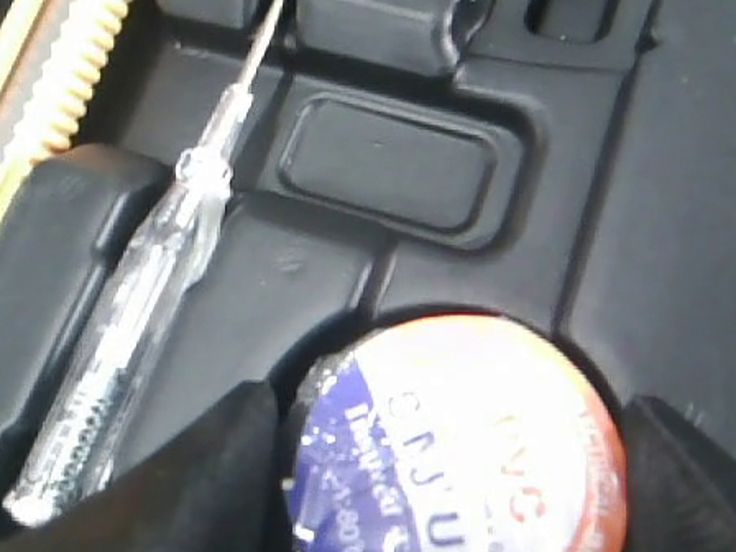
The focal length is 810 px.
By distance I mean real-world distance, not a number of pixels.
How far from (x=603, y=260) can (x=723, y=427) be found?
0.105ft

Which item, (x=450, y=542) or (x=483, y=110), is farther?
(x=483, y=110)

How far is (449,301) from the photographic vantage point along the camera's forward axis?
0.453ft

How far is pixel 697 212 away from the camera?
133 millimetres

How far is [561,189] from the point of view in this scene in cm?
14.1

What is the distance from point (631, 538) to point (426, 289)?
51 mm

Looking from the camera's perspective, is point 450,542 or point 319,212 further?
point 319,212

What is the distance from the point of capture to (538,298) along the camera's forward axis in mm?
136

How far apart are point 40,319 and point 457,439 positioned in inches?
3.15

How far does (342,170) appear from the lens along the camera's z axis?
15.4 cm

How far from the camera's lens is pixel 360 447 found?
0.109 m

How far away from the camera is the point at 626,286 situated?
132mm

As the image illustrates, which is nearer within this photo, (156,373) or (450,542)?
(450,542)

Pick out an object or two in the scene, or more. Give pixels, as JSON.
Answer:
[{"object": "tape roll", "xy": [464, 460]}]

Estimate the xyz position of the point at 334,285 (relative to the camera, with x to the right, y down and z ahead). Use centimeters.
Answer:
(-0.6, 0.2, 14.1)

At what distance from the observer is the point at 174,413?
139 millimetres

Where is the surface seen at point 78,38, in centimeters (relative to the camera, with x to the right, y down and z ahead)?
(-5.7, -4.7, 16.4)

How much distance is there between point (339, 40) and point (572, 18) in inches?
1.86
